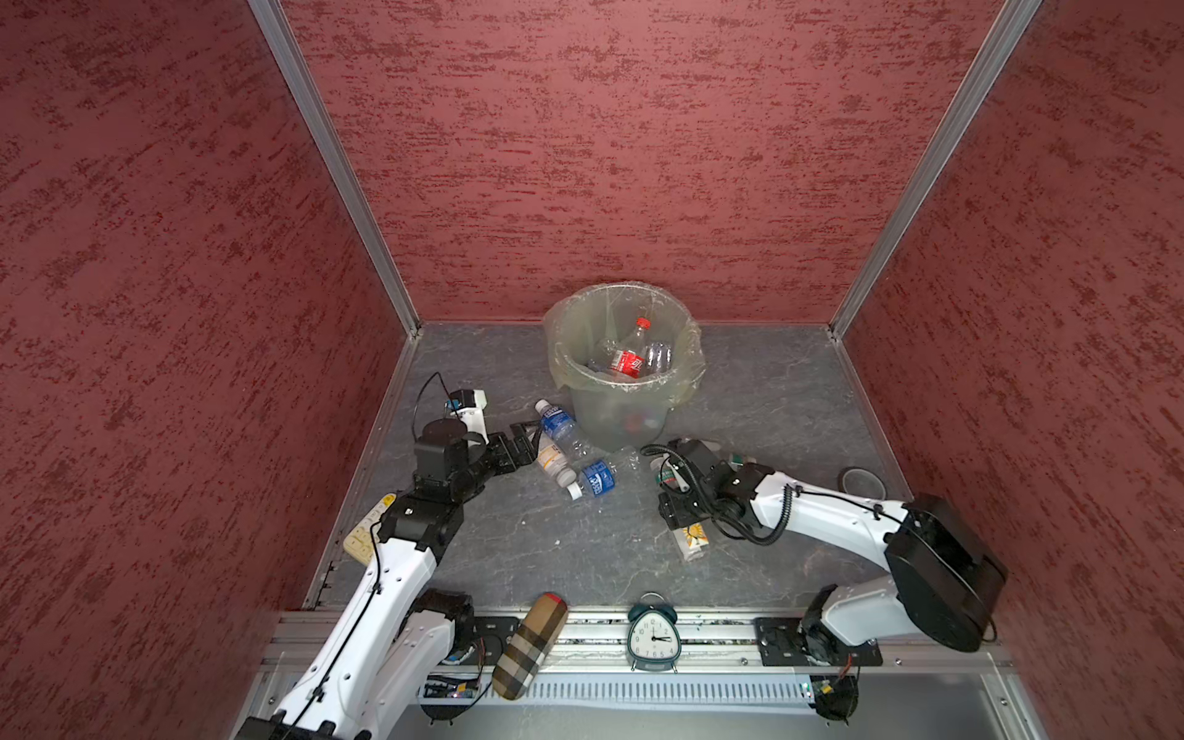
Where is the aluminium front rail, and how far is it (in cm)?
(583, 640), 77.2 cm
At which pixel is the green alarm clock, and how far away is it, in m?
(653, 638), 0.728 m
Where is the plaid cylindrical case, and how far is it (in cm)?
(523, 655), 71.3 cm
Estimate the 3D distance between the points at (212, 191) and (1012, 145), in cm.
124.5
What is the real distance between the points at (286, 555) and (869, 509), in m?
0.934
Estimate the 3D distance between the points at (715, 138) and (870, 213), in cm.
41.8
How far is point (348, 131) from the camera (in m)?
0.876
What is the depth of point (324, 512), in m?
0.908
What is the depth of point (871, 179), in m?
0.941
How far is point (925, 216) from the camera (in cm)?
94.4
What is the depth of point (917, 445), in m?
0.965
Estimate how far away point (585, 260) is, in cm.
110.8
